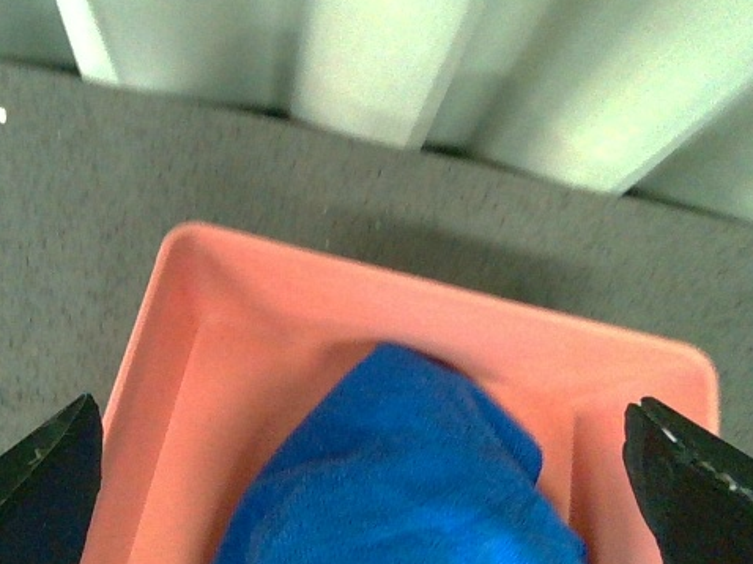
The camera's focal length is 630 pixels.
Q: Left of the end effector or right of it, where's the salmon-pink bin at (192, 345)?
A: left
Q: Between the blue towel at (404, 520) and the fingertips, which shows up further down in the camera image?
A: the blue towel at (404, 520)
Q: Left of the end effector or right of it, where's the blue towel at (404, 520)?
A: right
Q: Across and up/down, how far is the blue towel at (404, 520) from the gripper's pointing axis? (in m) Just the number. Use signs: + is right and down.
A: (0.033, 0.143)
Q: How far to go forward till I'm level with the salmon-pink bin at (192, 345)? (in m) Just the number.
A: 0.206
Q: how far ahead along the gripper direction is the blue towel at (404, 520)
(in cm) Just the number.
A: 9.3
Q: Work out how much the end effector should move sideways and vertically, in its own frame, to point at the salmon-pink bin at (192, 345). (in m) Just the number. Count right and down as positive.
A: (-0.069, 0.140)
